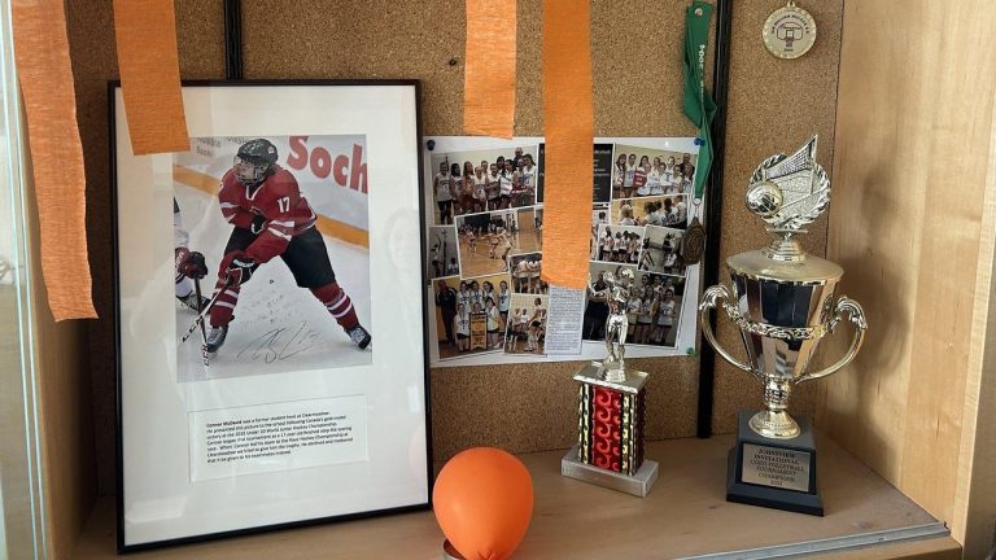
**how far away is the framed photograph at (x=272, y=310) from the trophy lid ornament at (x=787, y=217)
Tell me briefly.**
My estimate is 0.55 m.

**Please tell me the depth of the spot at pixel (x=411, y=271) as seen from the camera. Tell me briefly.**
The depth is 1.39 m.

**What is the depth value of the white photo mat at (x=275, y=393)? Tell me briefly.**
1.36 m, roughly.

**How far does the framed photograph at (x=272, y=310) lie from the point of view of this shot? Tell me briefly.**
Approximately 1.37 m.

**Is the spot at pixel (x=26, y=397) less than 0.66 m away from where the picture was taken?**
no

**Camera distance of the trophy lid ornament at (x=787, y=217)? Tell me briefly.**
That's 1.40 m.

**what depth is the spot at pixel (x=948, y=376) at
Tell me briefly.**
Looks like 1.37 m.

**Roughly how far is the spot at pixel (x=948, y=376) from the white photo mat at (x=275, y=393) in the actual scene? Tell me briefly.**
Close to 0.70 m.

